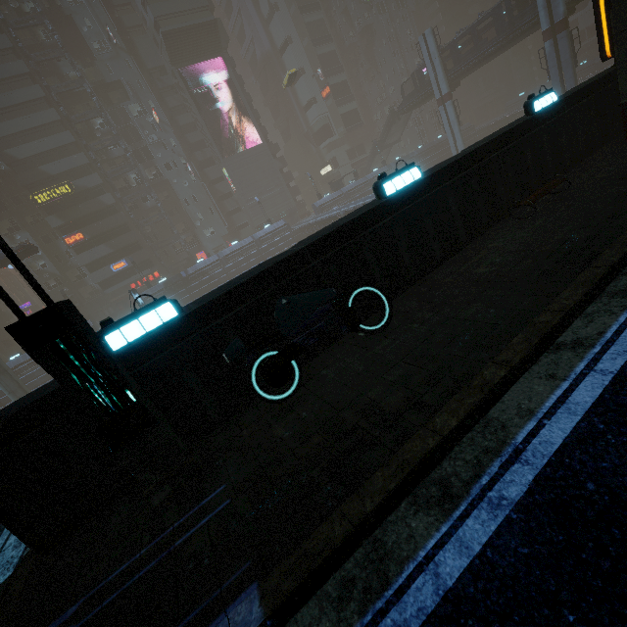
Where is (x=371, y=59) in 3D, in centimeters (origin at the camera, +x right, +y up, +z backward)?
(1438, 6270, -7731)

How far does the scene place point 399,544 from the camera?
2578mm

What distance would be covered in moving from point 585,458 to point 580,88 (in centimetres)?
1233

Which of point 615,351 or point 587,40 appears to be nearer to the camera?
point 615,351

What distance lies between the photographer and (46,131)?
43000 mm

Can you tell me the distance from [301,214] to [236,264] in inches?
971

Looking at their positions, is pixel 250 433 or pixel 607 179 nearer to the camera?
pixel 250 433

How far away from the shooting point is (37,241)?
45.8 meters

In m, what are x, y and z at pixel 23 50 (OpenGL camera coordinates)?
(-38.54, 34.90, -41.59)

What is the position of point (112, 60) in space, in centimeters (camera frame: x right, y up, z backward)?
(-3052, 3840, -4753)

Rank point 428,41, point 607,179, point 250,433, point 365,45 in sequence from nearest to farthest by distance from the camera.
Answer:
point 250,433 < point 607,179 < point 428,41 < point 365,45

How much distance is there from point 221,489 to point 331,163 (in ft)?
269

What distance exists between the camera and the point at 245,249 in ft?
156

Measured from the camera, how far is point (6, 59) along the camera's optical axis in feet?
133

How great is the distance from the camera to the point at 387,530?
2740 millimetres

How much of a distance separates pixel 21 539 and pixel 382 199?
8.58 m

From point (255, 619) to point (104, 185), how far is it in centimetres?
5893

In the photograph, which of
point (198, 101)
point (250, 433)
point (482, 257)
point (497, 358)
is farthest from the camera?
point (198, 101)

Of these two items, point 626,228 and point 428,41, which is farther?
point 428,41

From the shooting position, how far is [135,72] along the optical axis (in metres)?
49.0

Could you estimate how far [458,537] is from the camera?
2434 mm

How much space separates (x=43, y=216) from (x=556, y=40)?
220ft

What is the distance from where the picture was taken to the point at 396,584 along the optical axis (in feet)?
7.70
